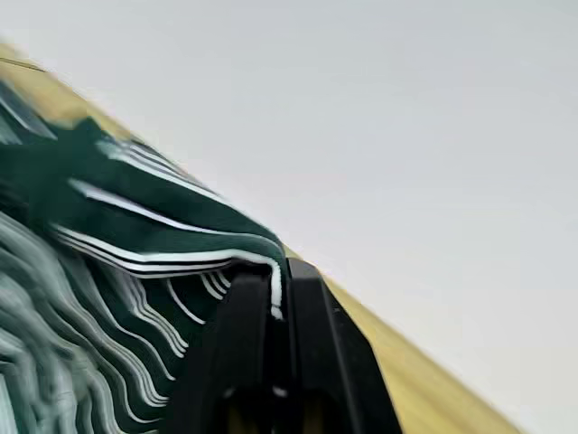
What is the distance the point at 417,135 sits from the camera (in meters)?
0.379

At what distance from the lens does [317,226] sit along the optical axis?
47.9 cm

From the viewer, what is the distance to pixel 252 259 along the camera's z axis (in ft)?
0.280

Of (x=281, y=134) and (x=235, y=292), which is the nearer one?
(x=235, y=292)

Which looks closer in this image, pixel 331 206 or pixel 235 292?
pixel 235 292

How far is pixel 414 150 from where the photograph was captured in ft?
1.262

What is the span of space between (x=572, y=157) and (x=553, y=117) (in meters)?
0.054

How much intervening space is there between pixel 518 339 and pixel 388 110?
1.268 feet

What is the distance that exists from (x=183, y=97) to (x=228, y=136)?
0.355ft

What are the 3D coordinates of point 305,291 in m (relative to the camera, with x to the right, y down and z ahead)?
(0.004, 0.016, 0.074)

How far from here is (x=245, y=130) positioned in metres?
0.472

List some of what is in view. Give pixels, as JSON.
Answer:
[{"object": "T-shirt", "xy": [107, 253]}]

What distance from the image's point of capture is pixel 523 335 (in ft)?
1.317

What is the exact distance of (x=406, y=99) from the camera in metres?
0.374

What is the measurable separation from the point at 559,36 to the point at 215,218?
446 millimetres

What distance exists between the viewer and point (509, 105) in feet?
1.096

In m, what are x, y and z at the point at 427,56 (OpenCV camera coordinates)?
(0.178, -0.229, 0.355)

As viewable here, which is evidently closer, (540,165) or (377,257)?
(540,165)
